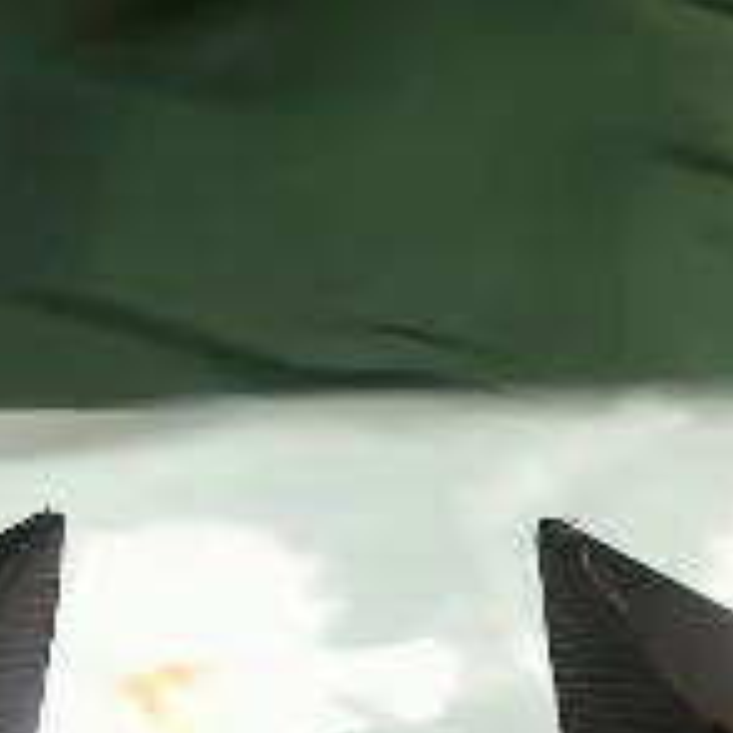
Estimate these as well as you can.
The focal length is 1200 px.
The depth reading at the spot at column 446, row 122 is 33 cm.
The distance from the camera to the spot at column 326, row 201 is 31 cm.
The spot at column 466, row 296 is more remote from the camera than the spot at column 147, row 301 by 7 cm.
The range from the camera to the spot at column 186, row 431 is 31 cm.
